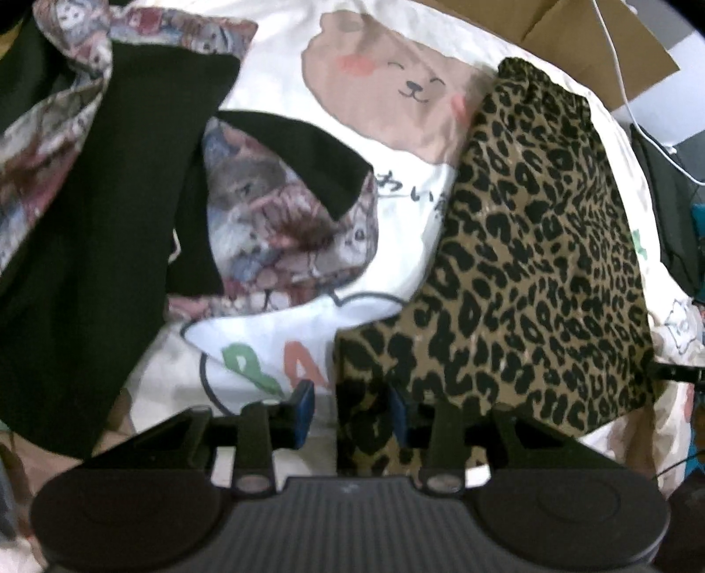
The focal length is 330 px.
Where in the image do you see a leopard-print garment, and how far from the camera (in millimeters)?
[528,246], 229 millimeters

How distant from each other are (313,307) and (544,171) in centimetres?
23.8

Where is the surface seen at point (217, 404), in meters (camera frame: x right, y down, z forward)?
(-0.072, 0.053, 0.155)

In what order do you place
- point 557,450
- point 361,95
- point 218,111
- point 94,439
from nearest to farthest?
point 557,450
point 94,439
point 218,111
point 361,95

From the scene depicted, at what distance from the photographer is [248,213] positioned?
13.9cm

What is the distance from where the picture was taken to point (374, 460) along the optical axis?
0.517 ft

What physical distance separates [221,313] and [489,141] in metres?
0.24

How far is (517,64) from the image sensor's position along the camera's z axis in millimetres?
248

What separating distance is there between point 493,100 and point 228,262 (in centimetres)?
27.0

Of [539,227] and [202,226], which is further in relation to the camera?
[539,227]

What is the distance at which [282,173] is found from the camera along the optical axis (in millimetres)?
149

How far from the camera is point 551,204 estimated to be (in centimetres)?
23.7

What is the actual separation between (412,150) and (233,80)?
0.15 m

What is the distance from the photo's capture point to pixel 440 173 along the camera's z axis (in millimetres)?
227

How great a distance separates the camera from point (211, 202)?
13.7 cm

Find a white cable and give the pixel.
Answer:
(628, 108)

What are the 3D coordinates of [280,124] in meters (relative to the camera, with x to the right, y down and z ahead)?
(-0.050, -0.124, 0.191)

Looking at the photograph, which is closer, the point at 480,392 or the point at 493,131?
the point at 480,392

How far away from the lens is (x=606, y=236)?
0.26 metres
